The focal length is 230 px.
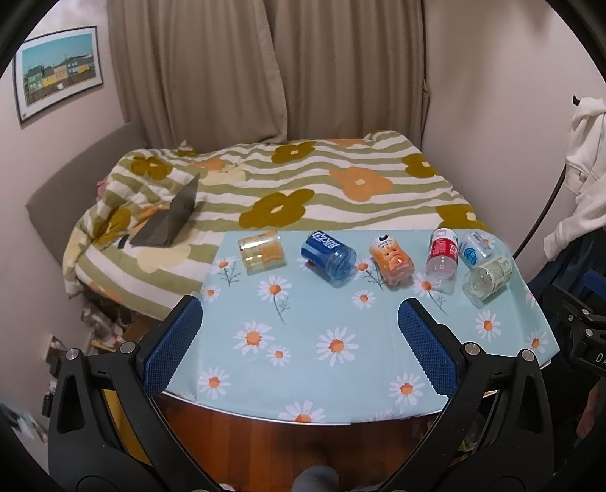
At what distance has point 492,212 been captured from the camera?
800 mm

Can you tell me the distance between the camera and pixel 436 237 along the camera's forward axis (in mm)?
415

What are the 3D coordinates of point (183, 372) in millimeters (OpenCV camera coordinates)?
(-190, 229, 290)

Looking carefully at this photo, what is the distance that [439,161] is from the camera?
4.047ft

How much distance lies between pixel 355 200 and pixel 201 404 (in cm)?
85.3

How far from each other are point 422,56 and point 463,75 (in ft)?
1.392

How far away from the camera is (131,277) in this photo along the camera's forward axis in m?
0.719

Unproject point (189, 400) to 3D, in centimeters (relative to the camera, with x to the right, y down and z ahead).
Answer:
(-16.9, 25.7, 25.4)

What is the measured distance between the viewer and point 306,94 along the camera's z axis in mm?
1375

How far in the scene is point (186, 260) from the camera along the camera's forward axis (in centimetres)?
75.1

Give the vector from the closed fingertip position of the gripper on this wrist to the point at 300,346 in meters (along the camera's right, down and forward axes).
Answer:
(-0.001, 0.144, 0.199)

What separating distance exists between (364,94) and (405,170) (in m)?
0.726

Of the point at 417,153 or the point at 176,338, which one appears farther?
the point at 417,153

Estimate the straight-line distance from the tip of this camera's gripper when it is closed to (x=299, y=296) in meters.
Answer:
0.285

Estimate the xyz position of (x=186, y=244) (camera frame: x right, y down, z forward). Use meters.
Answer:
(-0.433, 0.050, 0.808)

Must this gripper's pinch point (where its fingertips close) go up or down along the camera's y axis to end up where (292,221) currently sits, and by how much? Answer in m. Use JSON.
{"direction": "up", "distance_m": 0.069}

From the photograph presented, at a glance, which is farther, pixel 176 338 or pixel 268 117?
pixel 268 117

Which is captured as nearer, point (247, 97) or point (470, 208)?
point (470, 208)

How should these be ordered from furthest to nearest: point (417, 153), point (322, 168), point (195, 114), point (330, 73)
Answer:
point (195, 114)
point (330, 73)
point (417, 153)
point (322, 168)

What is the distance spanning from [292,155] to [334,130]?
18.52 inches

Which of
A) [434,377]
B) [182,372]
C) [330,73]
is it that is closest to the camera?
[434,377]

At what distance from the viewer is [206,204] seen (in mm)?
1003

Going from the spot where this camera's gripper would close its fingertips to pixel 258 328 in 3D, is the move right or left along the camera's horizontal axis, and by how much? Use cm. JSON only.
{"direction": "left", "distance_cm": 7.1}

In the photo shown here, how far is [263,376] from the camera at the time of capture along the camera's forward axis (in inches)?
11.55

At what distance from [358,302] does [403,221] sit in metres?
0.405

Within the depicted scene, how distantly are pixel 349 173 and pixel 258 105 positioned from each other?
2.661 feet

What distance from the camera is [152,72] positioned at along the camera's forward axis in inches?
42.74
